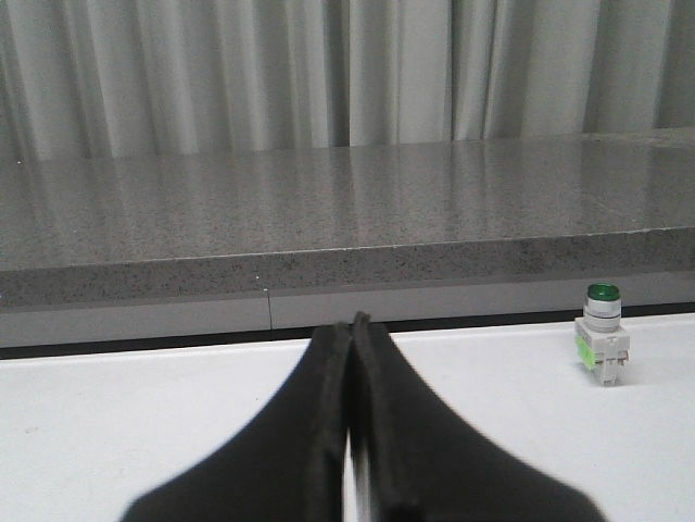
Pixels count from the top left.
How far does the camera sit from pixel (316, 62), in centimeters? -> about 108.4 cm
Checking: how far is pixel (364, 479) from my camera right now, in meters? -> about 0.089 m
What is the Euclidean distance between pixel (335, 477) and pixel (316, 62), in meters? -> about 1.082 m
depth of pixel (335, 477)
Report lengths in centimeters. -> about 7.5 cm
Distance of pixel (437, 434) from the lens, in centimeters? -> about 7.4 cm
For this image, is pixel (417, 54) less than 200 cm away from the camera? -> yes
